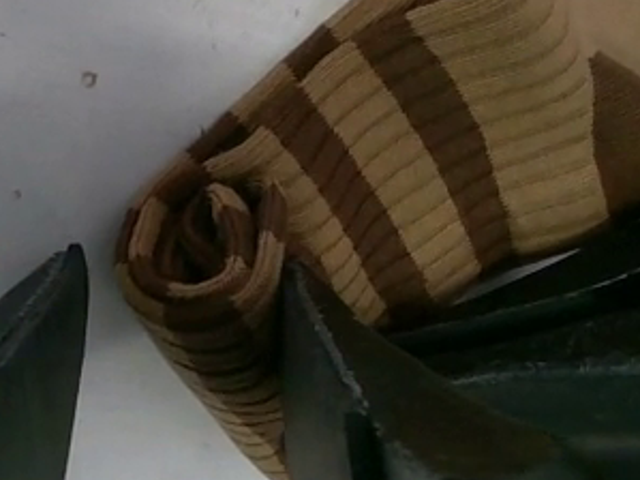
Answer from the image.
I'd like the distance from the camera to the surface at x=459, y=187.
179 mm
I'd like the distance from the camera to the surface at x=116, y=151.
144 mm
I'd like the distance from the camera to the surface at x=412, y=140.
166 mm
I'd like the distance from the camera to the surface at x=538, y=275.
190 mm
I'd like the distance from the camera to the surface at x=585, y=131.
184 mm
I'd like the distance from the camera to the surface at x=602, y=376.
166 mm
